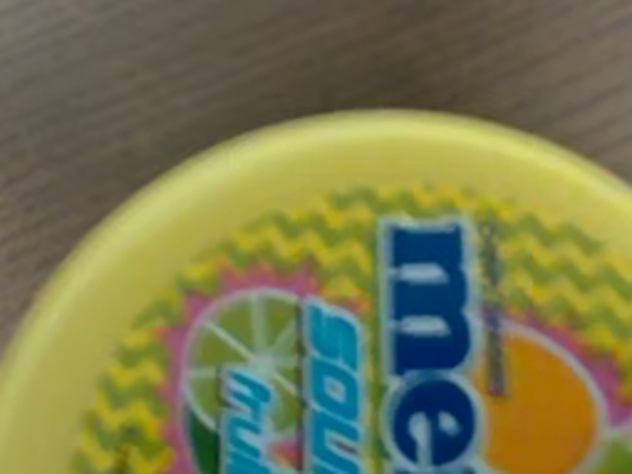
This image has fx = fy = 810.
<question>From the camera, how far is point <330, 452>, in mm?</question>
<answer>Roughly 66 millimeters.</answer>
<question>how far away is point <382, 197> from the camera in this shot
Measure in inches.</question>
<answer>Roughly 2.9 inches.</answer>
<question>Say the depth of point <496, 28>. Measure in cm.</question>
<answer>Roughly 15.7 centimeters.</answer>
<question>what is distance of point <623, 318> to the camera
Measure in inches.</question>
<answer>Roughly 2.6 inches.</answer>
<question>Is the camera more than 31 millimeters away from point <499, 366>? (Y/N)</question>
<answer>Y.</answer>
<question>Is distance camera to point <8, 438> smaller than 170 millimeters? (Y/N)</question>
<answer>Y.</answer>
